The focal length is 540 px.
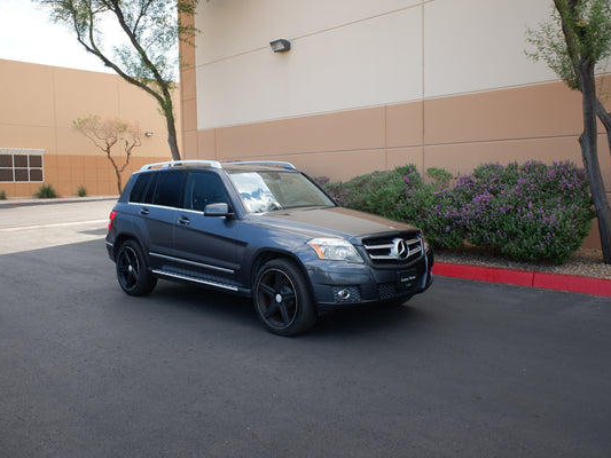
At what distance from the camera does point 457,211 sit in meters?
8.88

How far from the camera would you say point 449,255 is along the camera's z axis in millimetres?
9590

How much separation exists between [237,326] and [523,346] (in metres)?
2.89

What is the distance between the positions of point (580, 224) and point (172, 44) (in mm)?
13195

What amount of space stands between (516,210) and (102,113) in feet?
119

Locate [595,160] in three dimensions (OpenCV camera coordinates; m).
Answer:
(4.23, -1.00, 7.94)

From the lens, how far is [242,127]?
52.2 feet

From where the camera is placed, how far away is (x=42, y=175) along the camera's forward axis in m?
36.6

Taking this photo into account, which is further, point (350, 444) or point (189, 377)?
point (189, 377)

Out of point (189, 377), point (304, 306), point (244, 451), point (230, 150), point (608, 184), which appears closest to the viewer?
point (244, 451)

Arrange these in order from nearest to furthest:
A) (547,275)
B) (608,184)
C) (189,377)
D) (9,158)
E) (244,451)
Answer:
(244,451) → (189,377) → (547,275) → (608,184) → (9,158)

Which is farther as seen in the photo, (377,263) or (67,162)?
(67,162)

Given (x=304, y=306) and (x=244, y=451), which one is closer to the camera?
(x=244, y=451)

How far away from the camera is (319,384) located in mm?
4235

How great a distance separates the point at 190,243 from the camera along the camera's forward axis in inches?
257

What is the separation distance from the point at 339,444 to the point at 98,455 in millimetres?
1435

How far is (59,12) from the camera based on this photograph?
647 inches

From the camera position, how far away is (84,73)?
3807 cm

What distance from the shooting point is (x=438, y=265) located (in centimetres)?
884

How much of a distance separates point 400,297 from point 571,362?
5.34 feet

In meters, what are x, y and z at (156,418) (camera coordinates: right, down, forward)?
(-1.01, 1.29, 3.67)

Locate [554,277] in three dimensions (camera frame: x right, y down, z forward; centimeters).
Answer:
(346, 68, 756)

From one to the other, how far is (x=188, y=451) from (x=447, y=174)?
313 inches
